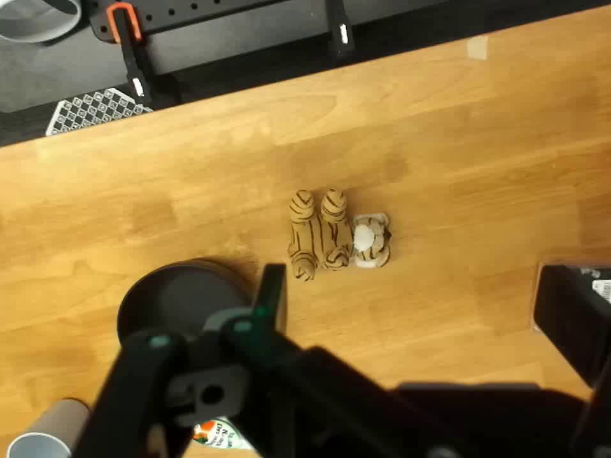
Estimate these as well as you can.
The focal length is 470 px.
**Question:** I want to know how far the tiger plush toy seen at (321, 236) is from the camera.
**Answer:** 58.0 centimeters

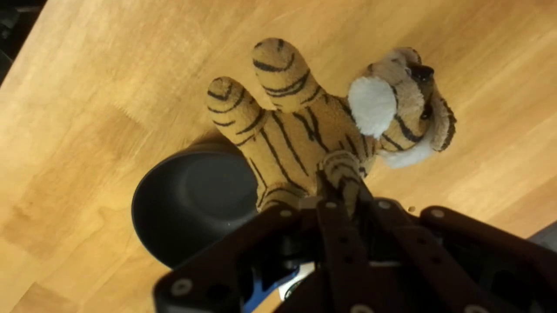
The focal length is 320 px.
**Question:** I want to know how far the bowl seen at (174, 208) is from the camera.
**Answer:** 39.9 centimeters

